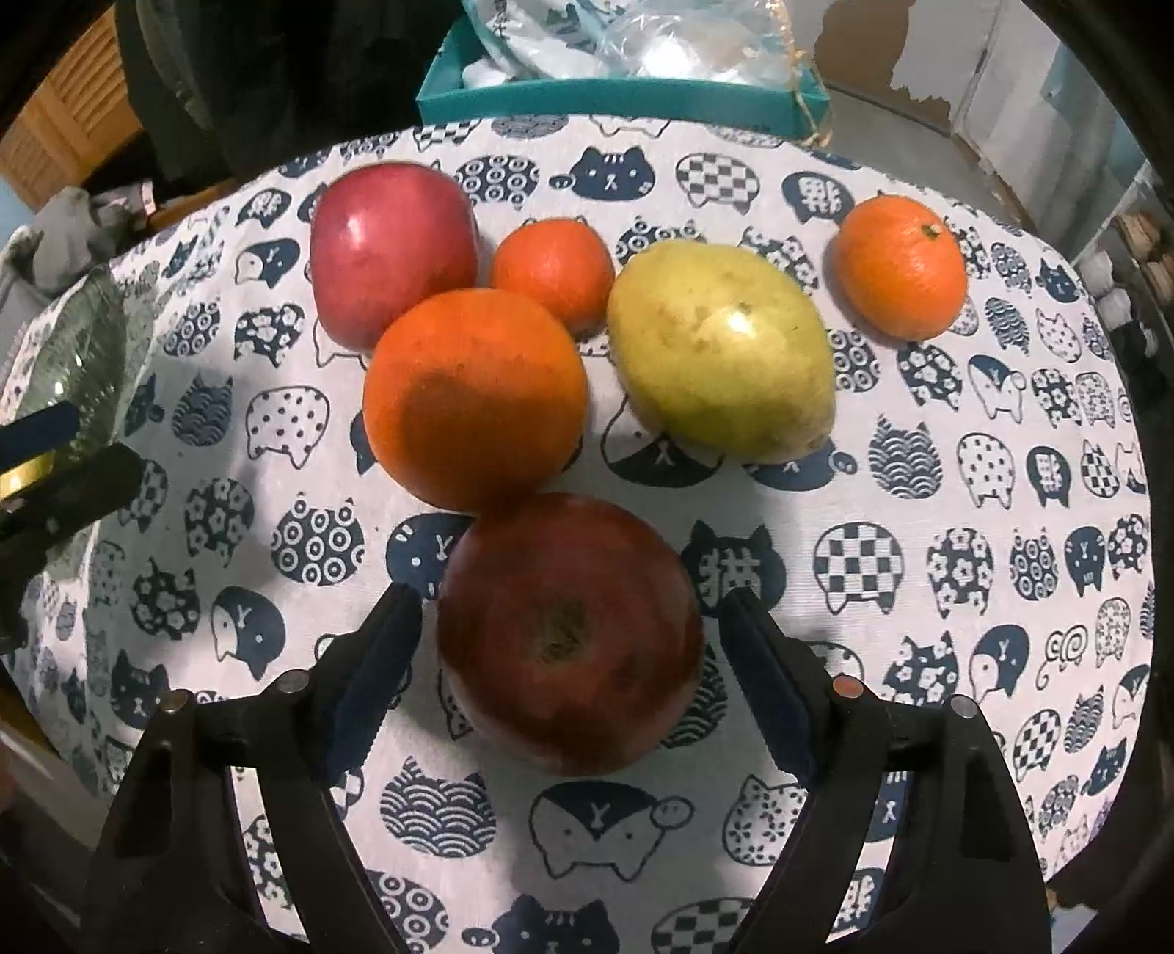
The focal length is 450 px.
Prompt: To drag a selection box from the center of the red apple at (393, 254) to the center of the dark apple at (569, 632) in top-origin pixel coordinates, would the y displacement be negative or positive?
Response: positive

Prompt: Which half of the photo could be discarded by mistake without losing the part of the cloth at (954, 514), left or right?
Response: left

